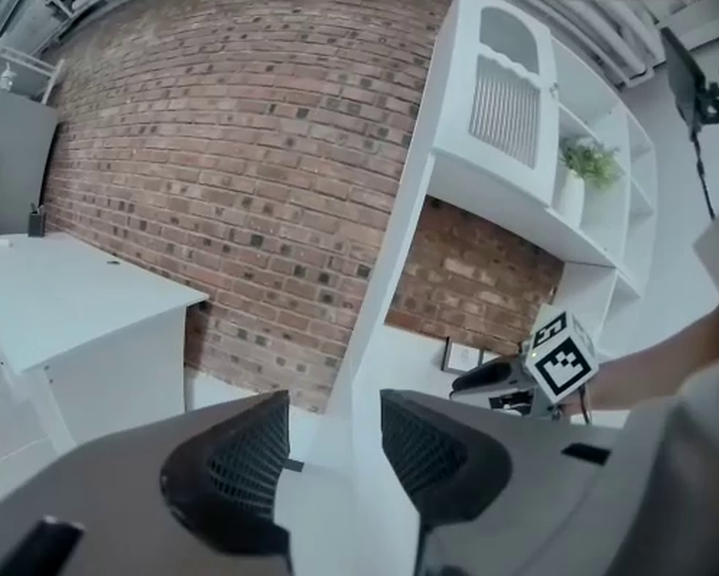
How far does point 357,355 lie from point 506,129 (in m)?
0.619

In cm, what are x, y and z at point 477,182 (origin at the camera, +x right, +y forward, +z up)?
(26.9, 43.8, 23.5)

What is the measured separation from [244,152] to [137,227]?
1.899 ft

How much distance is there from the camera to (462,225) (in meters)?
0.716

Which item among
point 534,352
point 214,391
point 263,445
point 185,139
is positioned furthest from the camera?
point 214,391

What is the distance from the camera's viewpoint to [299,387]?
81.0cm

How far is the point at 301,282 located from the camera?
2.378 ft

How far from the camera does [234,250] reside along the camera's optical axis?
2.255 ft

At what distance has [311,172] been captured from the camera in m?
0.653

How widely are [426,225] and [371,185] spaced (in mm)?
227

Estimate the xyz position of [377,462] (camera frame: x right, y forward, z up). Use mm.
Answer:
(33, 287, -270)

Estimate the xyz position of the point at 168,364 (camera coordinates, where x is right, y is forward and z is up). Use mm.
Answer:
(-618, 539, -258)

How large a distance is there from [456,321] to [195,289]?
39.48 inches

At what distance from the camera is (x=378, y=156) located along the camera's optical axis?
65.5cm

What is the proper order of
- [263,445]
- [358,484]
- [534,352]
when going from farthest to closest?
[358,484], [534,352], [263,445]

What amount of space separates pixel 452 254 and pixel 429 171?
0.413 metres

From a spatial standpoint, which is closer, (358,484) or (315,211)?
(358,484)

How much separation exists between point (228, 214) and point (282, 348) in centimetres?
53.0

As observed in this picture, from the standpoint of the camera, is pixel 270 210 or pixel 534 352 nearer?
pixel 534 352

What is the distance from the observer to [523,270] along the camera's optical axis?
76.3cm

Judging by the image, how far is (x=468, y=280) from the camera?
75.8 cm

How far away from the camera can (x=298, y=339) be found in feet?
2.518

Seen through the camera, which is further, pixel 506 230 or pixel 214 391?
pixel 214 391
